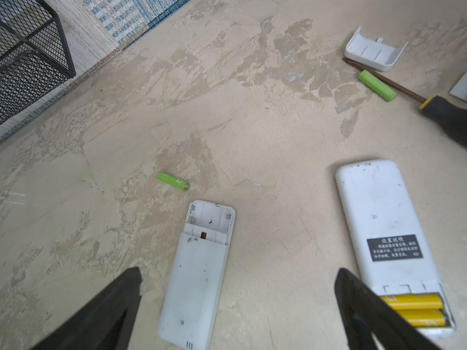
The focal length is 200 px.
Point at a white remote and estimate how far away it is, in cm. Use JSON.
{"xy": [379, 215], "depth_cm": 17.7}
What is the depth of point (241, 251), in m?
0.214
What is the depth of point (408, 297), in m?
0.159
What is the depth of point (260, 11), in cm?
30.6
